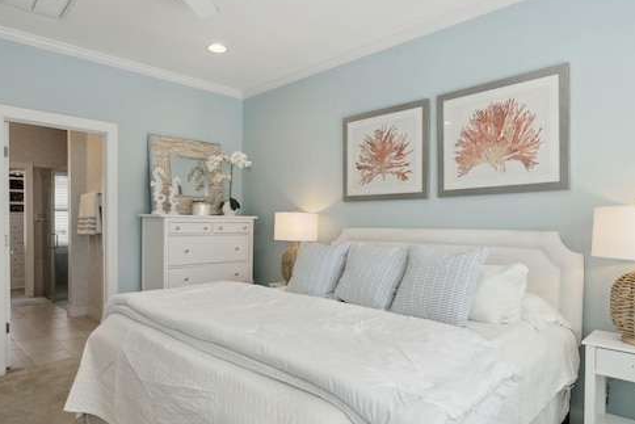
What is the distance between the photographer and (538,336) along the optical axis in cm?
202

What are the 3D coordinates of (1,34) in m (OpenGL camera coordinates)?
(-2.41, 1.35, -3.13)

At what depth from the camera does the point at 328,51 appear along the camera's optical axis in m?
3.59

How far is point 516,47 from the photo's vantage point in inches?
105

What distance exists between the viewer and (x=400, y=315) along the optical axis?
2.03 m

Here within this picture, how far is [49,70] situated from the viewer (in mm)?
3378

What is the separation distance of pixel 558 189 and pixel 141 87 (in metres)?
3.58

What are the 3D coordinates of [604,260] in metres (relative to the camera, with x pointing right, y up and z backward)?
(1.57, -0.27, -2.30)

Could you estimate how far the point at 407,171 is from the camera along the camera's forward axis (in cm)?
320

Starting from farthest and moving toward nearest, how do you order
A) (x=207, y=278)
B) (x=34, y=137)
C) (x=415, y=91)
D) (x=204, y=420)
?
(x=34, y=137) > (x=207, y=278) > (x=415, y=91) > (x=204, y=420)

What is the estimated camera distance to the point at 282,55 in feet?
12.0

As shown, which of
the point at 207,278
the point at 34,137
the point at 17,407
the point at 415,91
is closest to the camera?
the point at 17,407

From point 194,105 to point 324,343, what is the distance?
348 cm

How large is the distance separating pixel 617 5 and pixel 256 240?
3558mm

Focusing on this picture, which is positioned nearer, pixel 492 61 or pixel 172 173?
pixel 492 61

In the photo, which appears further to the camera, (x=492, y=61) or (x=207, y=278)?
(x=207, y=278)

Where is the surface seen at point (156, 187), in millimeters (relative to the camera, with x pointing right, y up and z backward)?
(-1533, 236, -3912)

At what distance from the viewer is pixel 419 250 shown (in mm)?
2461

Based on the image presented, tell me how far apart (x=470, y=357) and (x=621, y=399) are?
4.56 feet

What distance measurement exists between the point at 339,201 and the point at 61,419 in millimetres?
2547

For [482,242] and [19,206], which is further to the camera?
[19,206]

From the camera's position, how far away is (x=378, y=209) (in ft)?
11.2

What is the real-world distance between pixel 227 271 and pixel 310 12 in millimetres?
2426
